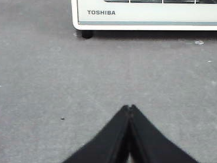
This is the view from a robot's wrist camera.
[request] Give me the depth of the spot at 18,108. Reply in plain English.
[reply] The depth is 12.2 inches.
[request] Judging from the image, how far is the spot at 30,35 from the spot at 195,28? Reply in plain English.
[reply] That's roughly 10.5 inches.
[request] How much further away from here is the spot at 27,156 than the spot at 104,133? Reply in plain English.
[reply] Depth difference is 6.2 inches.
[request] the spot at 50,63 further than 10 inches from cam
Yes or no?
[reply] Yes
